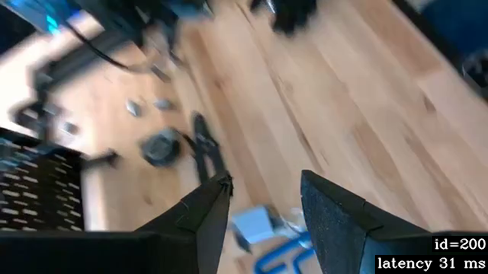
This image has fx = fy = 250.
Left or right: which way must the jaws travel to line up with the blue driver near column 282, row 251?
Right
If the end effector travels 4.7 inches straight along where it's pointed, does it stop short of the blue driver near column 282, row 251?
Yes
